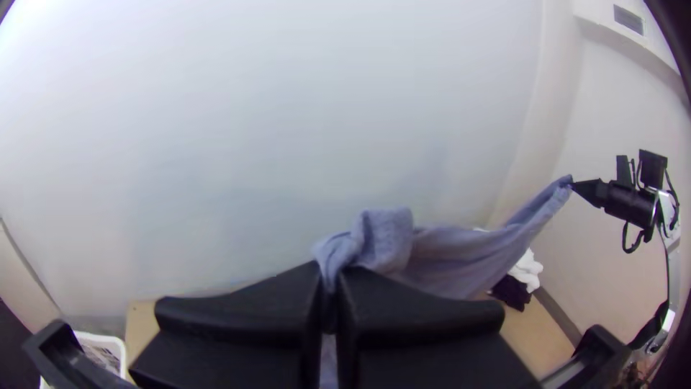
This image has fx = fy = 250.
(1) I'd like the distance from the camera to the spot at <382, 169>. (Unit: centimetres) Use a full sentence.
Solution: The camera sees the spot at <382, 169> at a depth of 58.6 centimeters.
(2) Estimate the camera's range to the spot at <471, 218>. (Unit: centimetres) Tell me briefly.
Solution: The scene depth at the spot at <471, 218> is 90.6 centimeters.
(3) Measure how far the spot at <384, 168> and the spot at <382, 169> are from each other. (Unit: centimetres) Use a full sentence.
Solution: The spot at <382, 169> lies at a distance from the spot at <384, 168> of about 0.5 centimeters.
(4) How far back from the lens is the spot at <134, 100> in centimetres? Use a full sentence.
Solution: Seen from the camera, the spot at <134, 100> lies at a depth of 29.9 centimeters.
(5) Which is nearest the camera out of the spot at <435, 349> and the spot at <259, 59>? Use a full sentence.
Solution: Of the spot at <435, 349> and the spot at <259, 59>, nearest the camera position is the spot at <435, 349>.
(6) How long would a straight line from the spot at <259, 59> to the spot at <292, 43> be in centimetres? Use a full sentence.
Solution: distance from the spot at <259, 59> to the spot at <292, 43> is roughly 6.3 centimeters
